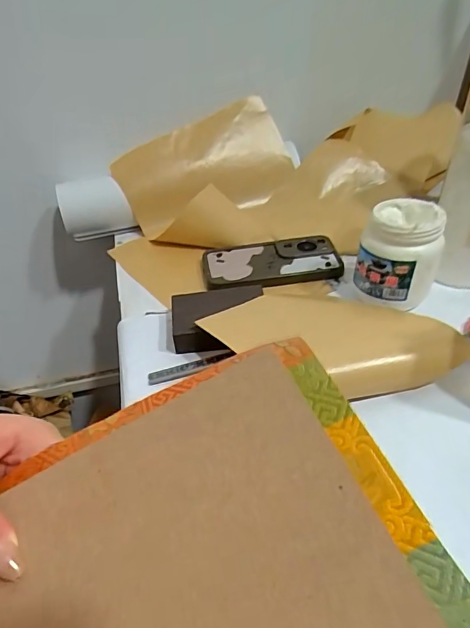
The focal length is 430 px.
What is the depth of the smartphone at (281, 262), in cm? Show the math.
Opposite edges: (202, 269), (341, 257)
Actual size across the line of sight ≈ 16.8 cm
Apparent size = sqrt((341 - 202)^2 + (269 - 257)^2) = 140 px
Depth = focal length * actual size / apparent size = 430 * 16.8 / 140 = 51.6 cm
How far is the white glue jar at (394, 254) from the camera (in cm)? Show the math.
Opposite edges: (414, 198), (385, 305)
Actual size across the line of sight ≈ 11.1 cm
Apparent size = sqrt((414 - 385)^2 + (305 - 198)^2) = 111 px
Depth = focal length * actual size / apparent size = 430 * 11.1 / 111 = 43.0 cm
